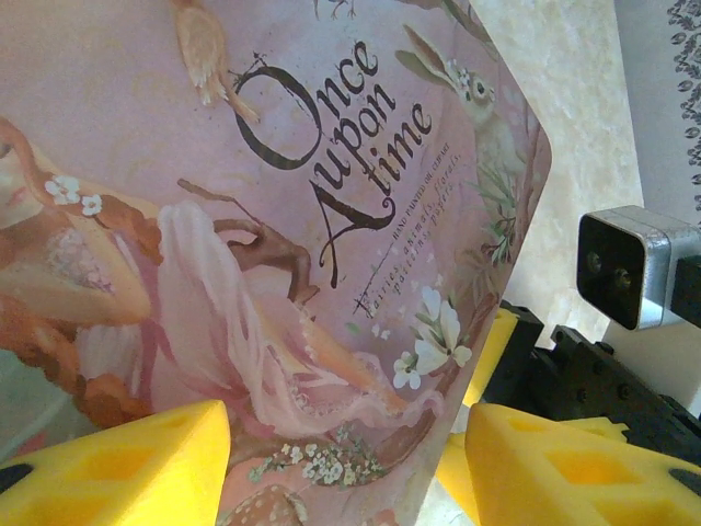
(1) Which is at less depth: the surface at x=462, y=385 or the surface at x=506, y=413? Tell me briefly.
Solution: The nearer one is the surface at x=506, y=413.
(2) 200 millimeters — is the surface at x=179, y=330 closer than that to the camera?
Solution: yes
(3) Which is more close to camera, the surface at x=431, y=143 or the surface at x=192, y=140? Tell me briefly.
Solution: The surface at x=192, y=140, by the look of it.
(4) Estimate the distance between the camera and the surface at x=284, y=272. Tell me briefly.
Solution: Close to 110 millimeters.
